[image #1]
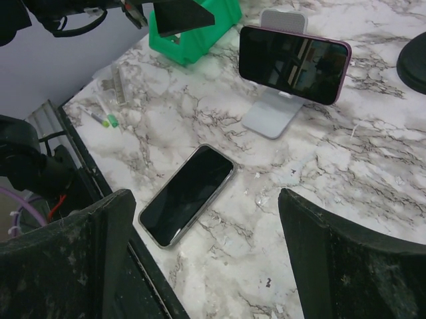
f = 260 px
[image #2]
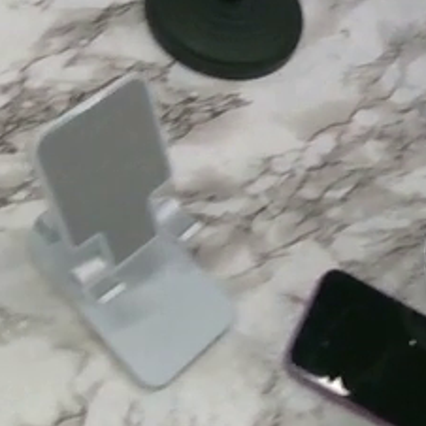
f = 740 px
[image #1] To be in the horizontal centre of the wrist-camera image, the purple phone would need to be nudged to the left.
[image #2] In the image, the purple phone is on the right.
